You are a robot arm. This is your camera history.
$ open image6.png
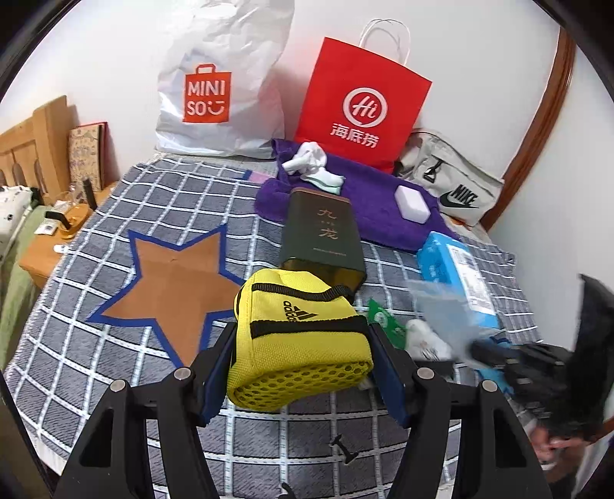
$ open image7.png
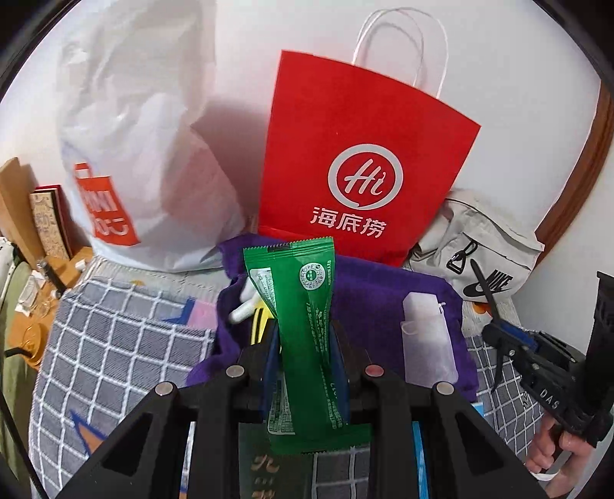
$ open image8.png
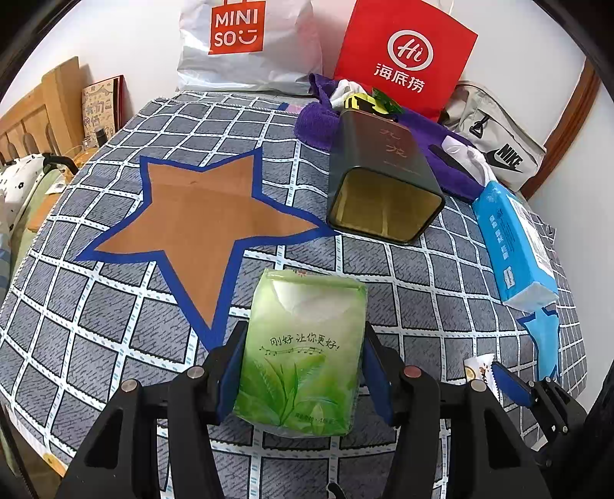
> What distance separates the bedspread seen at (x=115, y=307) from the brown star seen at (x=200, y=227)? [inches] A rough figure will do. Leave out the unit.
3
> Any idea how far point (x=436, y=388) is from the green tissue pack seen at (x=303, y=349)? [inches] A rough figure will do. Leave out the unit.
2
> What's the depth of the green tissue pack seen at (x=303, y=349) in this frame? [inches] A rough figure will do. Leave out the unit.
4
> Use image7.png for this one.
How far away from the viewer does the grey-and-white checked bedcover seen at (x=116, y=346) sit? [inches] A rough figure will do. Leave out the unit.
8
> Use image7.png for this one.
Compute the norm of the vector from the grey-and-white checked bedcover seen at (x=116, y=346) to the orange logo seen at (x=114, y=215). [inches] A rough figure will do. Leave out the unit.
6
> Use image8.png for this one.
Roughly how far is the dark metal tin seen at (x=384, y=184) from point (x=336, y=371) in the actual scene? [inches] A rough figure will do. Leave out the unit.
5
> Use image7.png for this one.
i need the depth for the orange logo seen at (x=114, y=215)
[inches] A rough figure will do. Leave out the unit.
7
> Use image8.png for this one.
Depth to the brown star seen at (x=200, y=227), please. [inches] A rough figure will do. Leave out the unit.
6
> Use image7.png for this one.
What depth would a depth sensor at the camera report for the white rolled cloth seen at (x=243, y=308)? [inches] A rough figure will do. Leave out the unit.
10
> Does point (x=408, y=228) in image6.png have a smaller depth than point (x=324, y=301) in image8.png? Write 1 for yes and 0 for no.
0
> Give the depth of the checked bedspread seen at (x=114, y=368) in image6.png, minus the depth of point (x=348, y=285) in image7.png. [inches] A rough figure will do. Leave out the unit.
-8
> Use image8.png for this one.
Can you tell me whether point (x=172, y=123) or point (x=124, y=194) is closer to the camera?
point (x=124, y=194)
